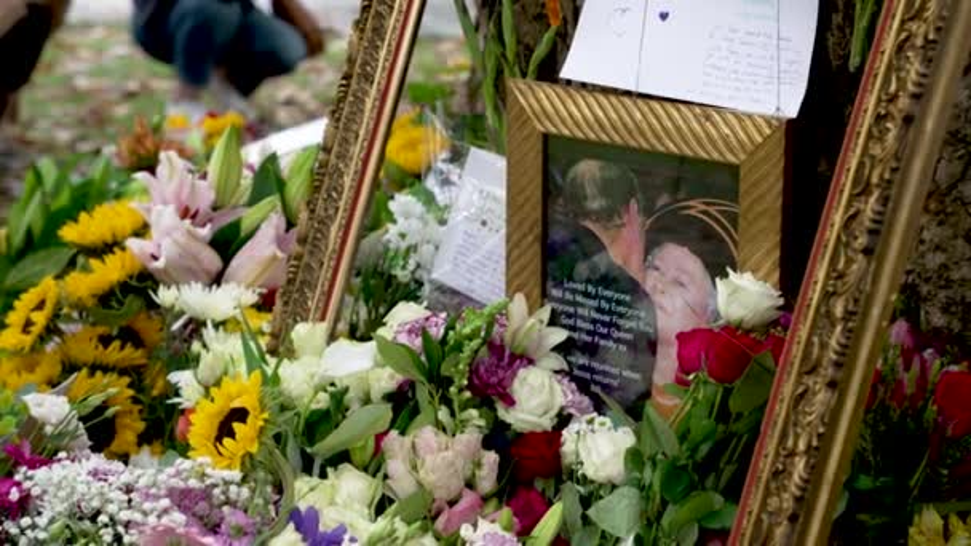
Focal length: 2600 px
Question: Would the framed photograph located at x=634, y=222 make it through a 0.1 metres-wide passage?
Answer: no

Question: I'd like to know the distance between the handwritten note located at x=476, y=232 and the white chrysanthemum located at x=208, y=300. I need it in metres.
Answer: 0.265 metres

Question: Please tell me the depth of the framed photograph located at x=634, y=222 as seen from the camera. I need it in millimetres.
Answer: 2144 millimetres

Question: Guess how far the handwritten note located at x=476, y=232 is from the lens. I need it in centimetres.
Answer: 236.0 centimetres

